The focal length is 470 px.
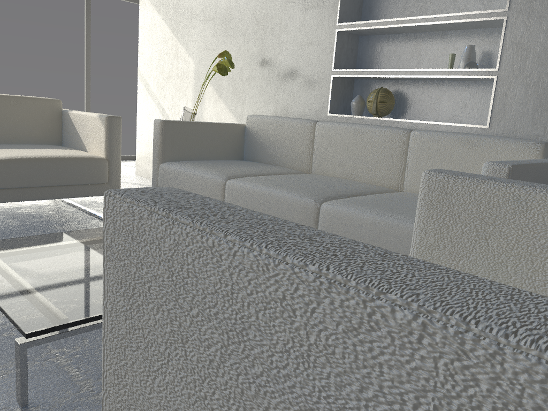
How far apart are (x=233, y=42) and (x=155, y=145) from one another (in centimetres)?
115

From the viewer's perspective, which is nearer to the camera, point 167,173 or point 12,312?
point 12,312

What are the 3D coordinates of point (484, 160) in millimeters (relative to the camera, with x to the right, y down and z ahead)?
(863, -185, 1946)

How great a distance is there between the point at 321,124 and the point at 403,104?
1.69ft

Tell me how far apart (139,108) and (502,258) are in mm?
3910

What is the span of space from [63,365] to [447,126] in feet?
6.30

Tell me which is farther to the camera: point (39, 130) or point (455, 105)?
point (39, 130)

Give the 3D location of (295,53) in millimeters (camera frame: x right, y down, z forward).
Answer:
(131, -937, 2931)

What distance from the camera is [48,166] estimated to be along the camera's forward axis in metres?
2.37

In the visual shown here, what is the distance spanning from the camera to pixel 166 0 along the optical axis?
3844 millimetres

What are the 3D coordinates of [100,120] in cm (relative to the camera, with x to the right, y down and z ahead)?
(-95, -47, 261)

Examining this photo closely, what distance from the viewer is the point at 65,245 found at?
1586 mm

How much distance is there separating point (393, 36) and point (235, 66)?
115cm

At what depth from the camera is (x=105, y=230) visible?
1.60 ft

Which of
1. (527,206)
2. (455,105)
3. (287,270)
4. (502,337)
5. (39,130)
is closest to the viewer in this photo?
(502,337)

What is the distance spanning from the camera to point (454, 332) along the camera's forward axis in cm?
23

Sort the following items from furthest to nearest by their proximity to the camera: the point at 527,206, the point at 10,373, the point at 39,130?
the point at 39,130, the point at 10,373, the point at 527,206

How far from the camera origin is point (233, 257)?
0.34 m

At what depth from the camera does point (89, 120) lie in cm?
271

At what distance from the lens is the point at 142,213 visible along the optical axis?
1.42 feet

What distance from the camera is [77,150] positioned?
2.75 metres

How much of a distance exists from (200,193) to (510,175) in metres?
1.43

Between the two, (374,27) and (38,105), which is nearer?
(374,27)
